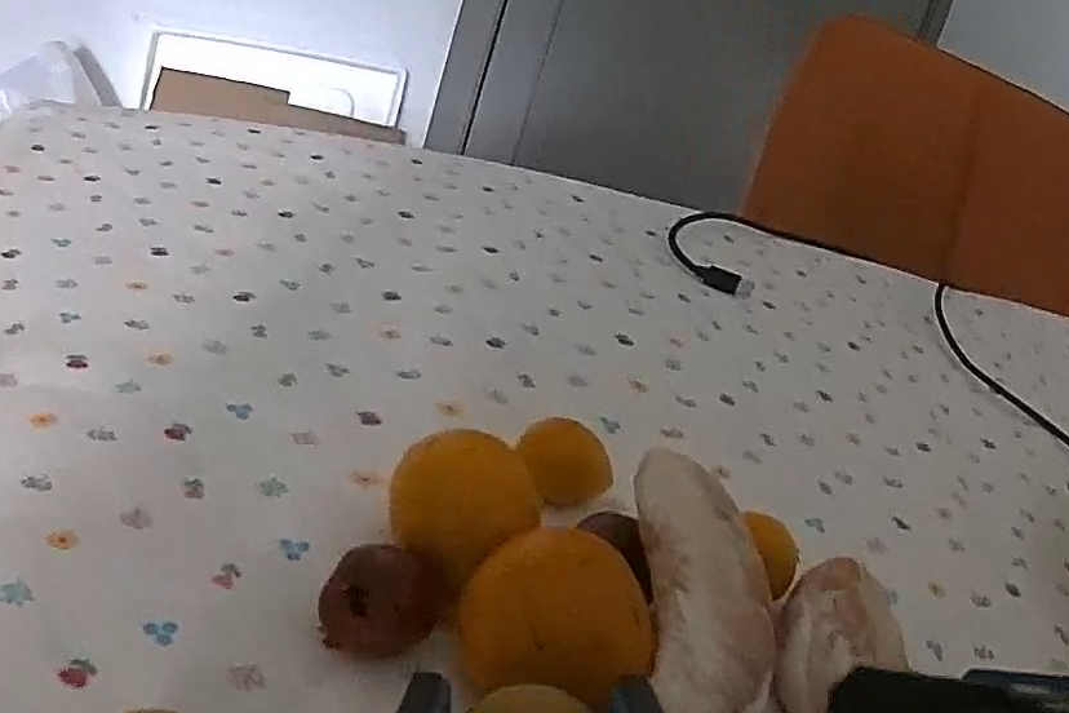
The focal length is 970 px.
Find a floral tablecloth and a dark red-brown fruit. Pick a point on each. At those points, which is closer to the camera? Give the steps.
Floral tablecloth: pixel (134, 384), depth ≈ 25.8 cm
Dark red-brown fruit: pixel (376, 599), depth ≈ 19.2 cm
Compare the depths: 19.2 < 25.8
Answer: dark red-brown fruit
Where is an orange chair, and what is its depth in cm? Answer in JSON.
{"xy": [961, 190], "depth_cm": 78.6}
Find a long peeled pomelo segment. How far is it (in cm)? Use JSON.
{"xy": [705, 597], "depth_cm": 20.5}
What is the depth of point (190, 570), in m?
0.206
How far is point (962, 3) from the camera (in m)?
1.555
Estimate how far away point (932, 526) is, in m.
0.320
